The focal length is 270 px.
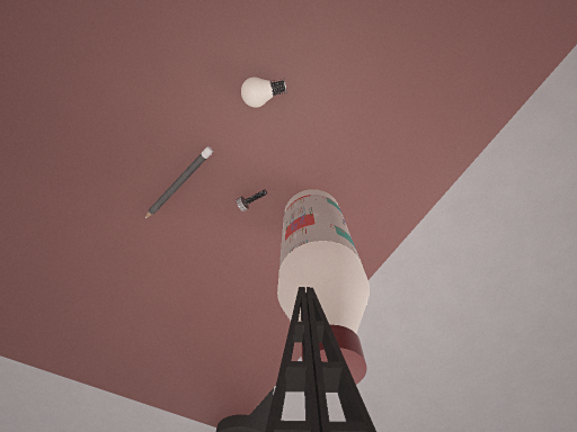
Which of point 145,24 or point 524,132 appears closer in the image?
point 145,24

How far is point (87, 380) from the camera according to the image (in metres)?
0.401

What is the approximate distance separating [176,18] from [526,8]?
0.268 m

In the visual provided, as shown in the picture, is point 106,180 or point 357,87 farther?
point 106,180

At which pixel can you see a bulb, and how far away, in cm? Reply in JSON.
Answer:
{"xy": [260, 90], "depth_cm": 21.1}

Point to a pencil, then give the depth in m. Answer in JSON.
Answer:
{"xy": [180, 180], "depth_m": 0.259}

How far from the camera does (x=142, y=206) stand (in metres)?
0.279

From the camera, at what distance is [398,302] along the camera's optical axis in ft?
4.508

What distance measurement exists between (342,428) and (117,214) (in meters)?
0.295

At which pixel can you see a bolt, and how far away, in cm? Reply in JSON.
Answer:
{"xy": [246, 201], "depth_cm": 26.4}

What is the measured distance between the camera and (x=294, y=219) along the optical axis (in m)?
0.218

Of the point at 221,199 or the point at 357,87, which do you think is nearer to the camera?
the point at 357,87

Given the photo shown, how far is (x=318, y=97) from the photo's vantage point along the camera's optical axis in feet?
0.761

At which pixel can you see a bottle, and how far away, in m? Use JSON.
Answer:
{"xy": [325, 269], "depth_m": 0.154}

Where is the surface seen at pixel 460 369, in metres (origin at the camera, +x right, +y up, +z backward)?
(1.011, -0.905, -1.580)

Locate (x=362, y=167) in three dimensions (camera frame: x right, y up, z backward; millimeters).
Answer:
(71, 47, -257)

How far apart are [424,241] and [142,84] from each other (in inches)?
49.59

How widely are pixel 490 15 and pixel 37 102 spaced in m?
0.382

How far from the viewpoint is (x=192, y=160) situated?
10.12 inches

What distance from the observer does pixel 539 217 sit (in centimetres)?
116.2

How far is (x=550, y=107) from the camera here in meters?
0.977
